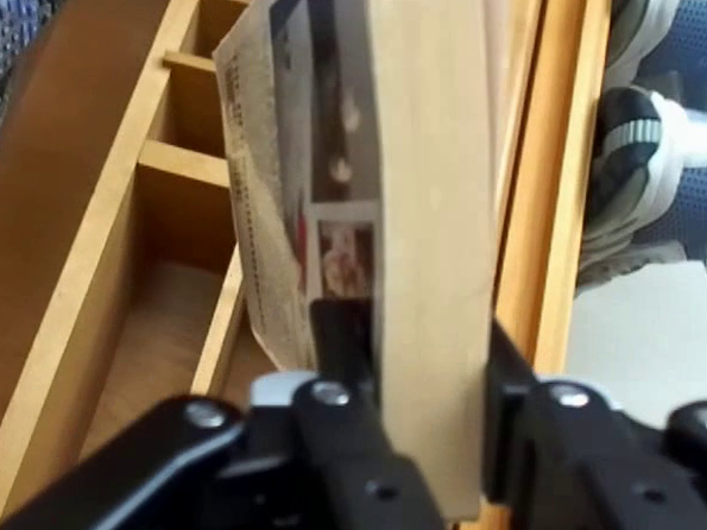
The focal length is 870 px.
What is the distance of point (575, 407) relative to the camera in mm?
128

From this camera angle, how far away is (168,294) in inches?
24.50

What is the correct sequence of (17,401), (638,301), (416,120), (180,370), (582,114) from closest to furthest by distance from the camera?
1. (416,120)
2. (17,401)
3. (582,114)
4. (180,370)
5. (638,301)

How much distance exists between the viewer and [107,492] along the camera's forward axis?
0.099m

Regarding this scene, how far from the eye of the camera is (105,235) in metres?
0.477

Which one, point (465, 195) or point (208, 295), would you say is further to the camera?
point (208, 295)

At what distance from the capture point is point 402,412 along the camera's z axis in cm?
14.4

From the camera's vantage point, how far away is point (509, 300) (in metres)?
0.441

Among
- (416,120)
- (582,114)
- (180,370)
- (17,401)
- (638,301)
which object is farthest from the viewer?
(638,301)

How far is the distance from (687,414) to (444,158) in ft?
0.165

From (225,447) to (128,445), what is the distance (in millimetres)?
13

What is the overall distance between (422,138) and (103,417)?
499mm

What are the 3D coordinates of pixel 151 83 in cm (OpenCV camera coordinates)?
(-12.0, -10.8, 50.7)

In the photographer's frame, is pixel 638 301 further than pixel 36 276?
Yes

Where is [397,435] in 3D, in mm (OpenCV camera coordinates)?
(7, 28, 144)

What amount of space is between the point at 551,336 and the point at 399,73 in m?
0.316

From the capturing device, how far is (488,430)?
0.143 m

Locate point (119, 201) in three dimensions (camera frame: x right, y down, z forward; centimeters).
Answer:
(-13.2, -3.6, 47.9)

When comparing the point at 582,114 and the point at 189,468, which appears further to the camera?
the point at 582,114

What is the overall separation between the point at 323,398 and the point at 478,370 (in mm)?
31

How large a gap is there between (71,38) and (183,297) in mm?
253

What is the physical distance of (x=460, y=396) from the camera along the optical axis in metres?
0.145

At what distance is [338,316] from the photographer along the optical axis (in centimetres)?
15.6
